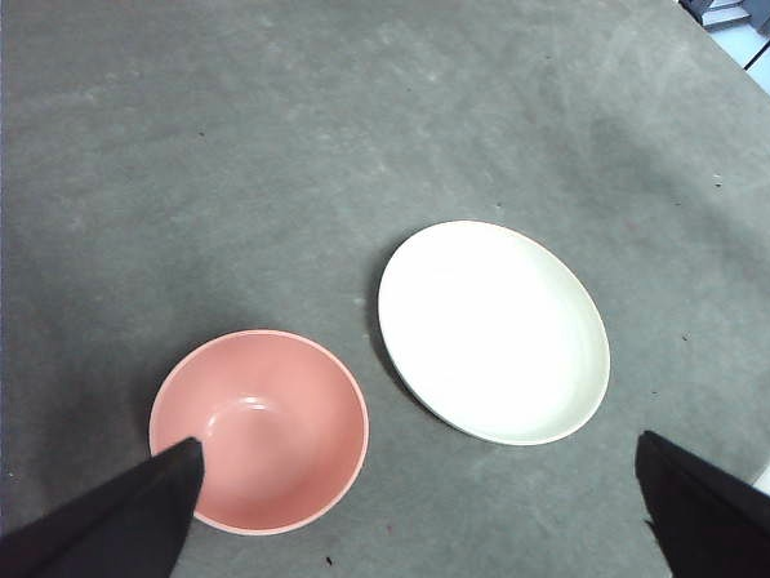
Input: gap between jaw tips and the bowl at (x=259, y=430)? Give it in centimeters. Leave out the unit.
Output: 28.9
Input: can u tell if the plate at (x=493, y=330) is left or right of gripper
Output: right
Input: What's the remaining forward stroke to the plate? Give it in centimeters. Leave out the unit.
Output: 35.3
